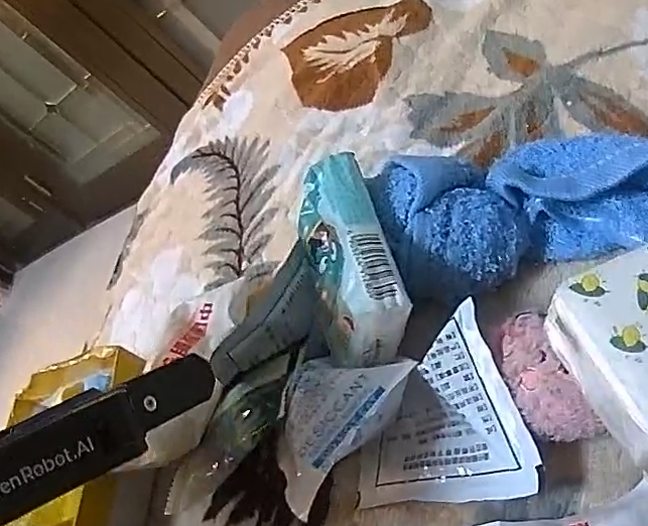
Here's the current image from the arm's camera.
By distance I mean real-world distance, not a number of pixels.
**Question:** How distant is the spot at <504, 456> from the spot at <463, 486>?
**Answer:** Approximately 2.0 centimeters

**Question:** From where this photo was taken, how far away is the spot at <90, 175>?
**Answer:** Approximately 188.3 centimeters

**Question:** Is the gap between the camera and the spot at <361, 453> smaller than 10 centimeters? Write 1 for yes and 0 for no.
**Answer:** 0

